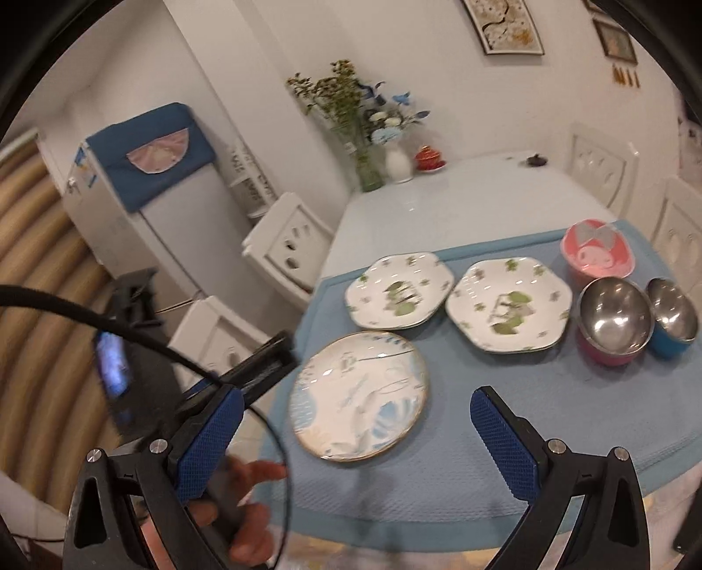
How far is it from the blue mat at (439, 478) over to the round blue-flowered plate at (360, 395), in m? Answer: 0.167 m
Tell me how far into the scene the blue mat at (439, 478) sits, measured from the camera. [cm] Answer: 27.1 cm
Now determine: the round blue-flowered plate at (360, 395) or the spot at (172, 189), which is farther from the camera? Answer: the spot at (172, 189)
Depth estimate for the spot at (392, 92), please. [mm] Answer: 686 mm
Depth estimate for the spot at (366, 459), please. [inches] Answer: 12.6 in
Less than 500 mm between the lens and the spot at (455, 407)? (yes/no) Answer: yes
